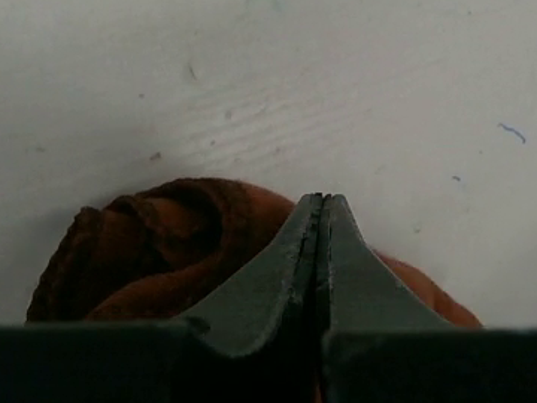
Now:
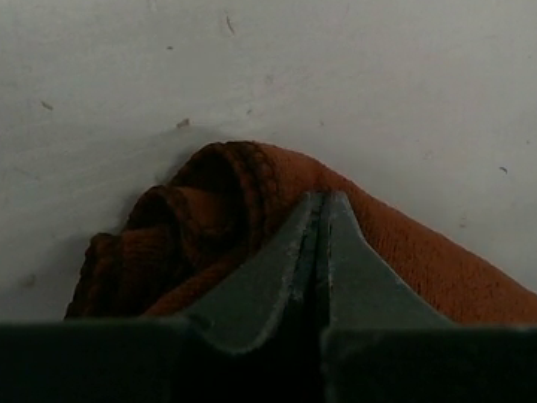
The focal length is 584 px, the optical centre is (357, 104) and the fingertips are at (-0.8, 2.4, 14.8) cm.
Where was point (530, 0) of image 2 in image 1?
[477, 25]
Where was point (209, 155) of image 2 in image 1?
[182, 188]
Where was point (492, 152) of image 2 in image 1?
[445, 164]
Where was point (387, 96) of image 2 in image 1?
[338, 121]
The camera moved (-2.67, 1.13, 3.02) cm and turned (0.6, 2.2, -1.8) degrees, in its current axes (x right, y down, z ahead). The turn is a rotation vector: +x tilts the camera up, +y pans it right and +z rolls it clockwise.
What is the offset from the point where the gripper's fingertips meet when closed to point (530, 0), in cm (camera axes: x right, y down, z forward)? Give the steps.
Match in image 1: (477, 25)
Lens distortion: small
Corrected for the turn = (477, 25) rotated by (-0.6, -2.2, 1.8) degrees = (456, 35)
Parallax in x = 456 - 530 = -74 px
Pixels from centre = 456 - 357 = 99 px
Depth = (focal length × move right - pixels from centre × move ahead) / parallax = (584 × (-2.67) - 99 × 3.02) / (-74) = (-1559.28 - 298.98) / (-74) = -1858.26 / (-74) = 25.1 cm
Right of the camera = (x - centre x) × depth / focal length = (530 - 357) × 25.1 / 584 = 7.4 cm
Down from the camera = (y - centre y) × depth / focal length = (0 - 104) × 25.1 / 584 = -4.5 cm
Offset = (right, down, depth) - fingertips = (7.4, -4.5, 25.1) - (-0.8, 2.4, 14.8) = (8.2, -6.9, 10.3) cm
Would the fingertips close on that exact spot? no
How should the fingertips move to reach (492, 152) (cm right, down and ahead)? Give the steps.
Match in image 1: (445, 164)
Lens distortion: small
Corrected for the turn = (445, 164) rotated by (-0.6, -2.2, 1.8) degrees = (420, 172)
Parallax in x = 420 - 492 = -72 px
Pixels from centre = 420 - 357 = 63 px
Depth = (focal length × move right - pixels from centre × move ahead) / parallax = (584 × (-2.67) - 63 × 3.02) / (-72) = (-1559.28 - 190.26) / (-72) = -1749.54 / (-72) = 24.3 cm
Right of the camera = (x - centre x) × depth / focal length = (492 - 357) × 24.3 / 584 = 5.6 cm
Down from the camera = (y - centre y) × depth / focal length = (152 - 104) × 24.3 / 584 = 2.0 cm
Offset = (right, down, depth) - fingertips = (5.6, 2.0, 24.3) - (-0.8, 2.4, 14.8) = (6.4, -0.4, 9.5) cm
Would the fingertips close on that exact spot? no
